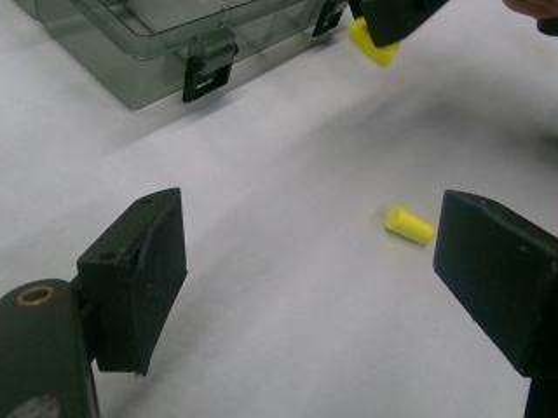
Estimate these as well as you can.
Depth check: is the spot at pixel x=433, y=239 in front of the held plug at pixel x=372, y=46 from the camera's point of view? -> no
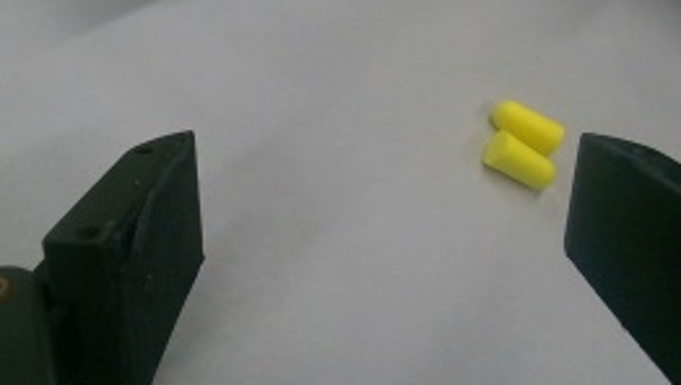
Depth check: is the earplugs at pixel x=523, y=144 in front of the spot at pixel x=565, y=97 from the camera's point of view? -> yes
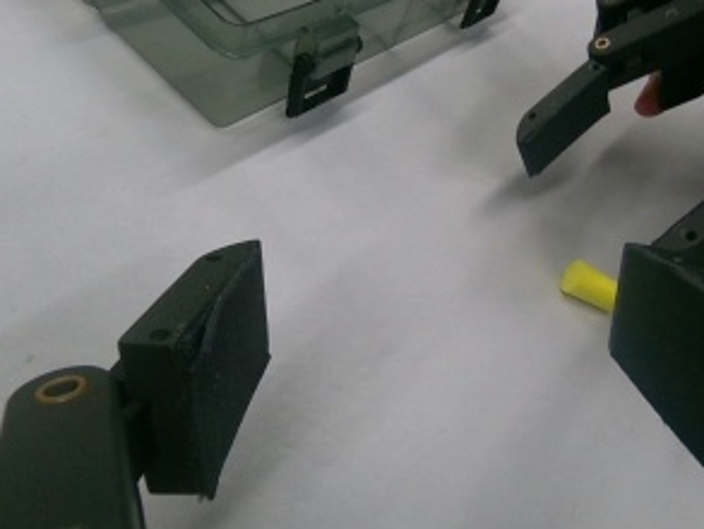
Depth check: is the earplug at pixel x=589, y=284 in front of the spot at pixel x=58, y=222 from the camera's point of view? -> no
